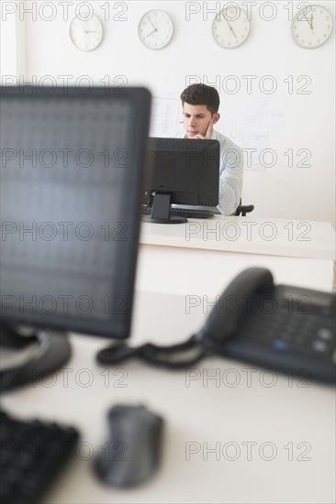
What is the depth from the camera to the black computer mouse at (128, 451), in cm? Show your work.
Opposite edges: (128, 404), (128, 488)
True span across the line of sight ≈ 8.2 cm
Apparent span = 488 − 404 = 84 px
Focal length ≈ 440 px
Distance = focal length × true span / apparent span = 440 × 8.2 / 84 = 43.0 cm
